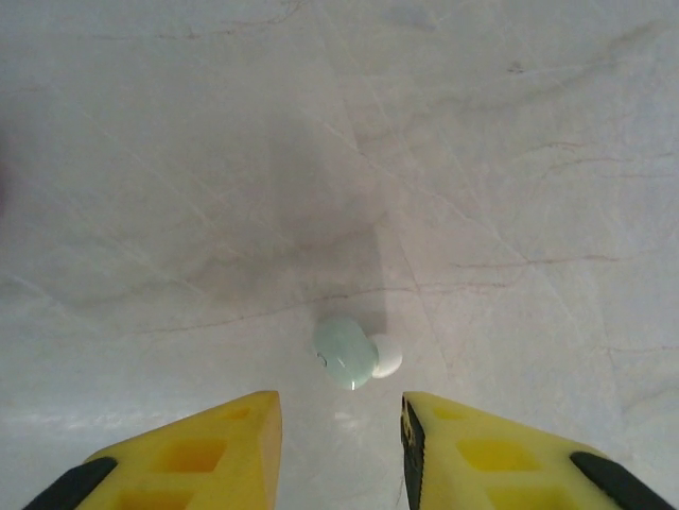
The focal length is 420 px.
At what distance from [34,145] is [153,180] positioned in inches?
1.12

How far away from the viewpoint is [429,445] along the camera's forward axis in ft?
0.220

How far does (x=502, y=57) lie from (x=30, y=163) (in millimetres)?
127

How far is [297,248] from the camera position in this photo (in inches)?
4.66

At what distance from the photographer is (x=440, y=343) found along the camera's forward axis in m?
0.133

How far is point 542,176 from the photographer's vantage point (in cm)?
12.6

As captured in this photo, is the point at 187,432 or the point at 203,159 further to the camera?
the point at 203,159

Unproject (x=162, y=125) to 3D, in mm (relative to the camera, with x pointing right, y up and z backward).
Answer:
(-44, 33, -105)

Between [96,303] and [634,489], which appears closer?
[634,489]

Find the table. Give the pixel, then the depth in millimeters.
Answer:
(160, 159), 107 millimeters

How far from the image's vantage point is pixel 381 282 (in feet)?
0.410

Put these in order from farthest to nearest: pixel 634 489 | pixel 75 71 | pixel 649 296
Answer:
pixel 649 296 > pixel 75 71 > pixel 634 489

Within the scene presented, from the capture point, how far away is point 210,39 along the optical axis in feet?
0.336

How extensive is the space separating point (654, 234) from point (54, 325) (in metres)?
0.186

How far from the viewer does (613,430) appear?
0.506 feet

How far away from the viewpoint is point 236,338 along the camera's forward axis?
121 millimetres

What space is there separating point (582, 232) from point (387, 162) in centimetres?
6.9

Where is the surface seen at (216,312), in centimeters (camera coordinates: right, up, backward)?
(-3.3, -1.6, -11.9)
